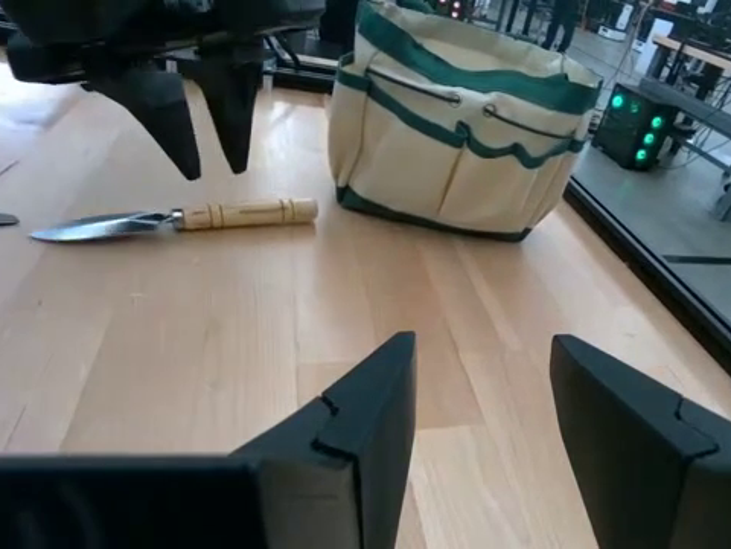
Left or right: where is the wooden-handled metal trowel at column 189, row 217 relative to the jaws?
Answer:
Left
From this vantage point, how far off is the wooden-handled metal trowel at column 189, row 217? A rough figure will do.
Answer:
0.34 m
